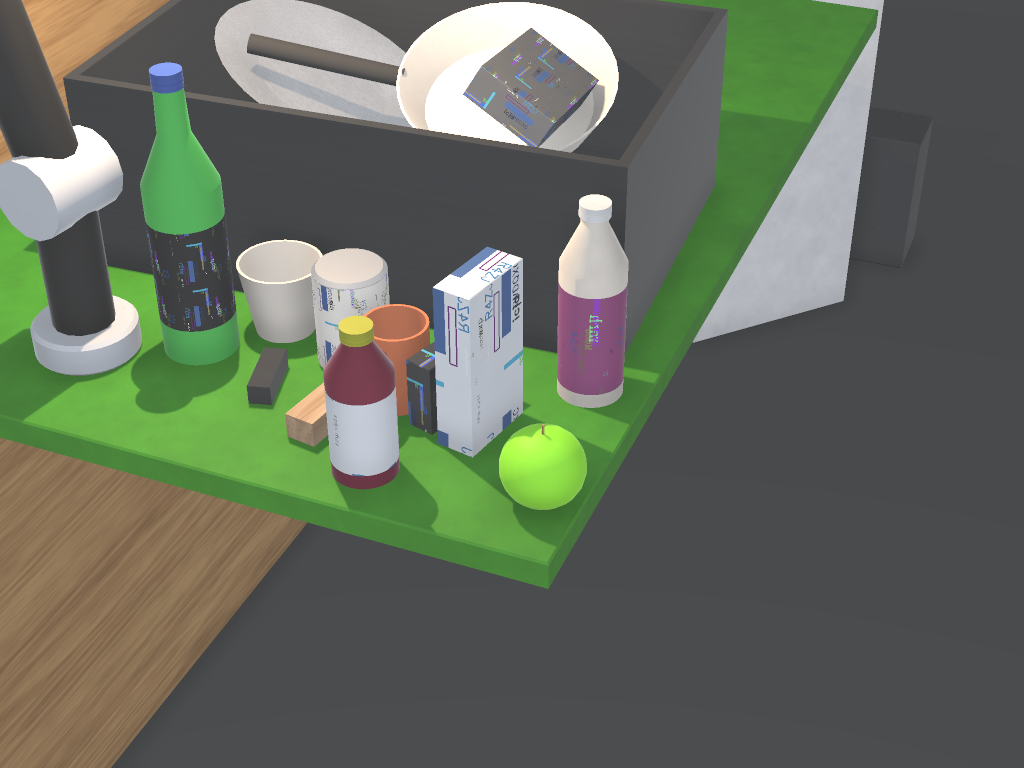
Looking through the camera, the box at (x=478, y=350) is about 4.7 ft away.
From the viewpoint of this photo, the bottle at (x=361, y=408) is 4.6 ft away.
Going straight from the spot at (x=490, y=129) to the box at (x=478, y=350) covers 1.3 ft.
